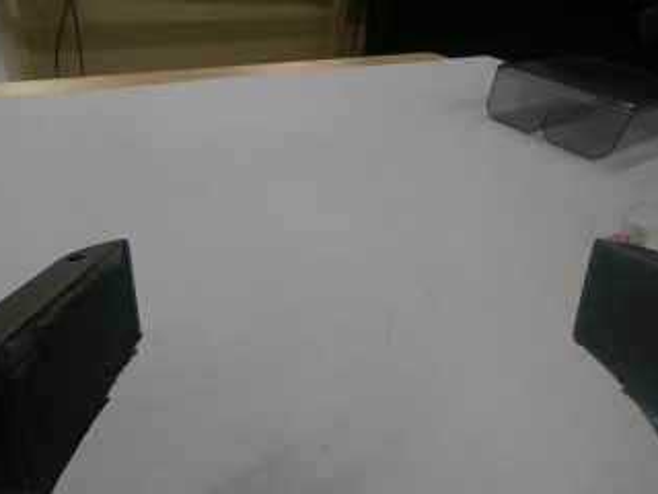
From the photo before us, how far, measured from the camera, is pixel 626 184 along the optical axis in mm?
352

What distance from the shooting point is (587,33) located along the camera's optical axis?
1.02 m

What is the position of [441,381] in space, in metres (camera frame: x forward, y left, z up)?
(0.167, -0.041, -0.050)

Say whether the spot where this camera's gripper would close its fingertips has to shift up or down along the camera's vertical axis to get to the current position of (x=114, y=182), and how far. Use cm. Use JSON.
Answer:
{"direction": "up", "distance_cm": 3.9}

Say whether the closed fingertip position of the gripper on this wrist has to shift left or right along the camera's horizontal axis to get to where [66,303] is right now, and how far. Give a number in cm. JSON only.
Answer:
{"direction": "left", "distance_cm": 4.3}

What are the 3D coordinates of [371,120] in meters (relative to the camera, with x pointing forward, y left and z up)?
(0.391, -0.036, 0.110)

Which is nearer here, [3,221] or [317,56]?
[3,221]

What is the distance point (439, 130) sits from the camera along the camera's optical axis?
389 mm

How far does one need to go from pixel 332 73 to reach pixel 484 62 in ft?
0.83

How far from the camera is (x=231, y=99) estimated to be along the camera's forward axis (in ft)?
1.26

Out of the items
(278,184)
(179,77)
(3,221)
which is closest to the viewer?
(3,221)

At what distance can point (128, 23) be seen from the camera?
4.397 ft

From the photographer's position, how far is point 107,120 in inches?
12.33

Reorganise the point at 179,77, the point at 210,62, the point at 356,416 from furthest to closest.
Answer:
the point at 210,62 > the point at 179,77 > the point at 356,416

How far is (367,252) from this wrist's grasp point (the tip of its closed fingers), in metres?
0.12

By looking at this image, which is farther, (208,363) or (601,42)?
(601,42)

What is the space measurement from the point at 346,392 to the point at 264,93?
0.33m

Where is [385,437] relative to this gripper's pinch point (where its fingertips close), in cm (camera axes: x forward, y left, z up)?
(3.3, -1.4, -6.0)

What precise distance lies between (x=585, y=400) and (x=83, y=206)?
0.790ft

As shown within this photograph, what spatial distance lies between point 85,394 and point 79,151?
247 millimetres

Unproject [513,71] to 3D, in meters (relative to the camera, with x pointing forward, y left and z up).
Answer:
(0.395, -0.160, 0.153)

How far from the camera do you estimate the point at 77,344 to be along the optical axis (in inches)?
2.60

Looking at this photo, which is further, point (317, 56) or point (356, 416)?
point (317, 56)

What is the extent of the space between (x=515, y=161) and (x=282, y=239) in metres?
0.22

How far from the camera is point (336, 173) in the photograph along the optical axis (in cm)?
29.5

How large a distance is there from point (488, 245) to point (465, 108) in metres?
0.25

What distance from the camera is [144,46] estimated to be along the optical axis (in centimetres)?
140.0
